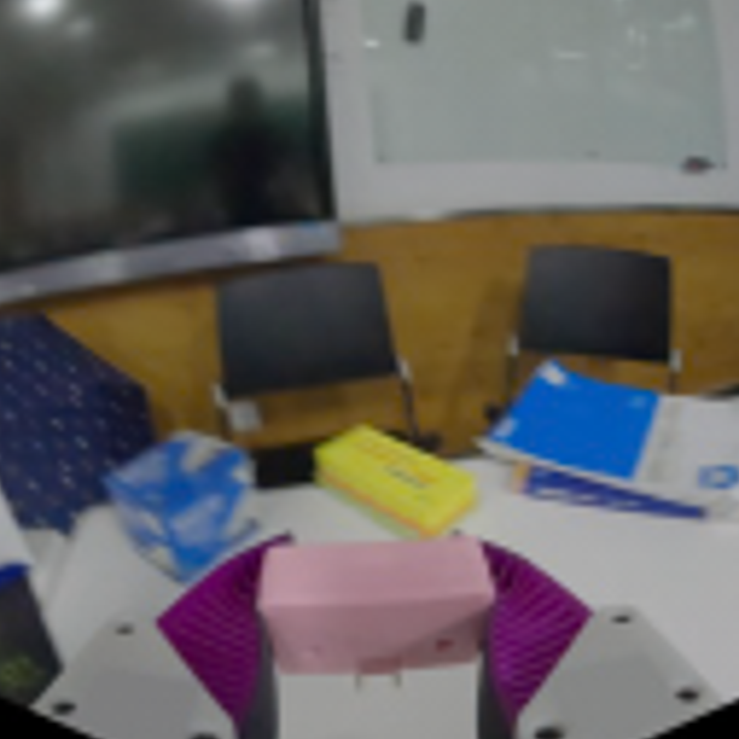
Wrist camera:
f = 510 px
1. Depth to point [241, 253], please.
129 cm.
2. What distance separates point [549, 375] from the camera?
66 cm.
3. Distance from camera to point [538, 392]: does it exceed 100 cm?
No.
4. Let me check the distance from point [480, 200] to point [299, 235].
57 cm.
